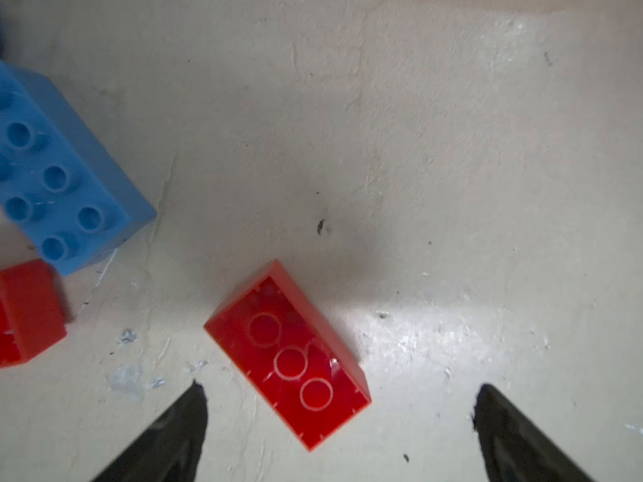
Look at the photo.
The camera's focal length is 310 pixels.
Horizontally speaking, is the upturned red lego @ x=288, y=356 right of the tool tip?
No.
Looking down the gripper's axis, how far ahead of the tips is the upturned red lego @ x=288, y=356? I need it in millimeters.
24 millimeters.
